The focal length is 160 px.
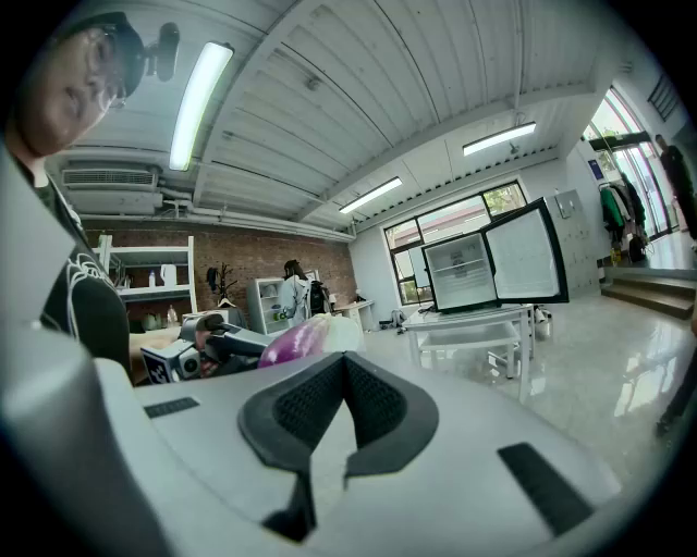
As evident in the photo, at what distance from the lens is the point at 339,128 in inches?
60.52

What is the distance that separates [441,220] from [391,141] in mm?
2438

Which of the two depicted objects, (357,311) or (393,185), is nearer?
(393,185)

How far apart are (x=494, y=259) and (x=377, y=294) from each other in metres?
3.57

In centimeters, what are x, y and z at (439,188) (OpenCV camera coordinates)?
(207.2, -192.3, 319.2)

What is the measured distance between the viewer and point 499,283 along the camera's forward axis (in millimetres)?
717

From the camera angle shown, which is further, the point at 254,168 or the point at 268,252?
the point at 268,252

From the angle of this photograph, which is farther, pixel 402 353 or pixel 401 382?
pixel 402 353

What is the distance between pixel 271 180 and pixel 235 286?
1699 mm

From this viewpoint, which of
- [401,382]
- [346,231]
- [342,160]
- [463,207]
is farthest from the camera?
[346,231]

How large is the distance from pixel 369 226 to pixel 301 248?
6.325 feet

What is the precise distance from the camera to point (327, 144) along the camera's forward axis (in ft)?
5.70

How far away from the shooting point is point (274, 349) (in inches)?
4.83

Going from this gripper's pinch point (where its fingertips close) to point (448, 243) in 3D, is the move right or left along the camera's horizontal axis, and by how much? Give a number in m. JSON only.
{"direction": "right", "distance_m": 0.654}

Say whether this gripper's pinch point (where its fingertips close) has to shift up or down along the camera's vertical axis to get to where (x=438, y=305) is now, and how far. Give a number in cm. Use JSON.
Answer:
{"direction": "down", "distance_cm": 15.9}

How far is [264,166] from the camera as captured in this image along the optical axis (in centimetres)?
182.3

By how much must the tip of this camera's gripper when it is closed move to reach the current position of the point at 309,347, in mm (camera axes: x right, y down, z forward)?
(-27, 13, 30)

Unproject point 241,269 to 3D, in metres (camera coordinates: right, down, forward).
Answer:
(-1.726, -0.071, 2.393)

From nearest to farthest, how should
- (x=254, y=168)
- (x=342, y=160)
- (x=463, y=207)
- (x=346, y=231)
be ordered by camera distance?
(x=254, y=168), (x=342, y=160), (x=463, y=207), (x=346, y=231)

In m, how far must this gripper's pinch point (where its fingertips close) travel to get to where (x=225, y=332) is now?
0.19

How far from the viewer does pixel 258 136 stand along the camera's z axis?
1351mm

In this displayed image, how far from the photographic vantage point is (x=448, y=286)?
113.9 centimetres

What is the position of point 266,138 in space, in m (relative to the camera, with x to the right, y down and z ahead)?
(-0.911, -1.513, 1.417)

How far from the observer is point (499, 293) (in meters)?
0.71

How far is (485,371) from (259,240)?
366.5cm

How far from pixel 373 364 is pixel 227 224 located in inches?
116.06

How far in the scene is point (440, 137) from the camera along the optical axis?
1577 millimetres
